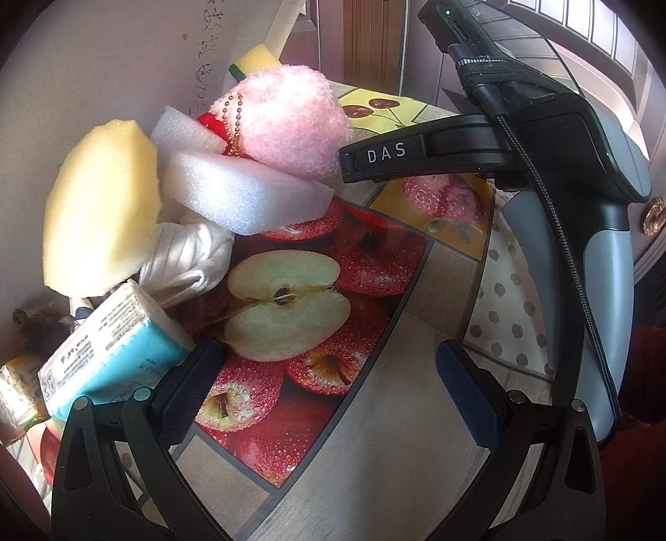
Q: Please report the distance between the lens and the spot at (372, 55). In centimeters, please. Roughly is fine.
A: About 33 centimeters.
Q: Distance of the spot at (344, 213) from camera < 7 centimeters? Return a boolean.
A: false
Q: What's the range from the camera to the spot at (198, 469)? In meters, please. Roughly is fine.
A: The spot at (198, 469) sits about 0.08 meters away.
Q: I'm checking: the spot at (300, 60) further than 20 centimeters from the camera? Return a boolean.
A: true
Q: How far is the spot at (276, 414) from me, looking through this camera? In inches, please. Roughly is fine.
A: 4 inches from the camera.
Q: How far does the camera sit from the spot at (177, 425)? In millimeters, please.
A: Its depth is about 60 millimeters.
